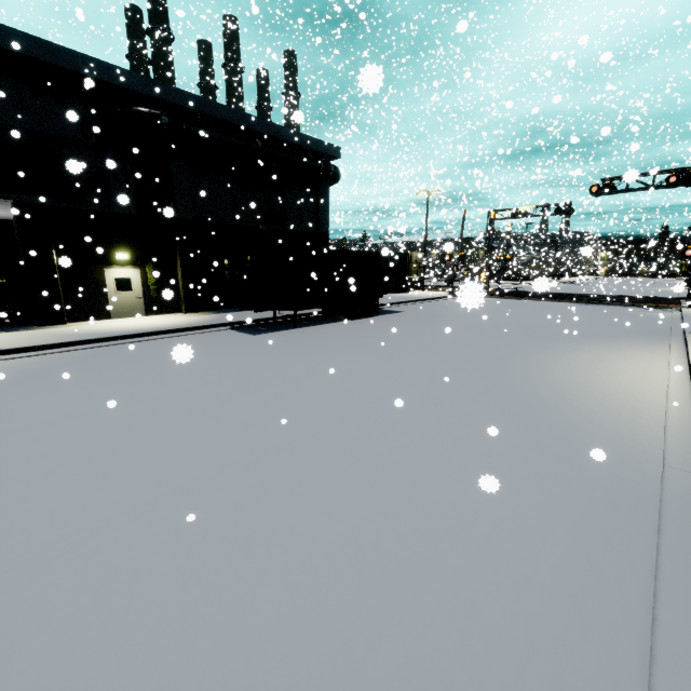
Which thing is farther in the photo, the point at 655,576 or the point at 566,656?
the point at 655,576

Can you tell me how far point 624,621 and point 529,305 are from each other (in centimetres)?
2681

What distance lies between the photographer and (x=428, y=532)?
3.64 meters

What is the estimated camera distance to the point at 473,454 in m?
5.19

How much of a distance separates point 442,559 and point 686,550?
7.72ft

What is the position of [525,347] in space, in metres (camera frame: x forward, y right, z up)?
(12.27, 6.38, -0.06)

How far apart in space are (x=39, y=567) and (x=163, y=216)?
703 inches

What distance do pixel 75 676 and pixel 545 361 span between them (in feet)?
37.5

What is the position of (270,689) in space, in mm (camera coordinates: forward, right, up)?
(2291, -498, -2280)

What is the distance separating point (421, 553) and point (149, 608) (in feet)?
7.92

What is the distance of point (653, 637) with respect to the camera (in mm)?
2559

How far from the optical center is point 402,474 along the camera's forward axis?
4.67 metres

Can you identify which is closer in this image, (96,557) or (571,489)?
(96,557)

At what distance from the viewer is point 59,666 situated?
241 cm

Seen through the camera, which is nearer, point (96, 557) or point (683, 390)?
point (96, 557)

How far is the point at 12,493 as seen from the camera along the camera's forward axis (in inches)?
167

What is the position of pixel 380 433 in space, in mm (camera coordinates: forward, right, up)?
(5812, 590, -1480)

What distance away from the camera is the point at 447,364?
10.0 meters

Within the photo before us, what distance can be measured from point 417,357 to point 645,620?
8200mm

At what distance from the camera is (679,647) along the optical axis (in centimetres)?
247

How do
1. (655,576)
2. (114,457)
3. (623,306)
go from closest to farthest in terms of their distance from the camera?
(655,576) < (114,457) < (623,306)

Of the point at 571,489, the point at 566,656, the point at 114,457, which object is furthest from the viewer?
the point at 114,457

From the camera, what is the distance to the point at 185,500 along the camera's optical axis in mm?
4125
